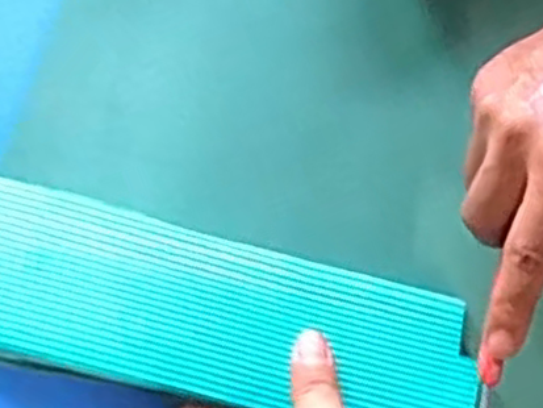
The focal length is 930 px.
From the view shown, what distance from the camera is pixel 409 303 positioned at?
48.5 cm

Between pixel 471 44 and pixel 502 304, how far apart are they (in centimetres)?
18.3

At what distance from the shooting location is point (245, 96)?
1.785 feet

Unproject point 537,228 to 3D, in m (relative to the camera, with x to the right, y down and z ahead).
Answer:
(0.118, 0.011, 0.405)

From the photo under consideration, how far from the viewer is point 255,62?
55.5cm

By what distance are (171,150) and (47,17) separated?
0.141m

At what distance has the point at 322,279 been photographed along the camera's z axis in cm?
49.1

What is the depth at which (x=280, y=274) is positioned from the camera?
1.612 ft

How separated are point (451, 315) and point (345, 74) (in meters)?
0.155

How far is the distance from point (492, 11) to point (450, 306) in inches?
7.05

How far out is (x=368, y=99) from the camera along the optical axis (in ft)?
1.736

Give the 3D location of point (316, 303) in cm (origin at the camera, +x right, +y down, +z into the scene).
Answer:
(2.4, 5.1, 48.8)

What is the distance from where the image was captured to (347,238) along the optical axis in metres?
0.495

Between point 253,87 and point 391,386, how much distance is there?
190 mm

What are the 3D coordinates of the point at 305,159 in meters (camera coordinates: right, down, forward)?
(0.019, -0.025, 0.516)

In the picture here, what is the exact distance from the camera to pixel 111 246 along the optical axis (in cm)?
49.3

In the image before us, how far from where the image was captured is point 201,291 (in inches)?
19.22

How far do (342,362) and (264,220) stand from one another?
85mm
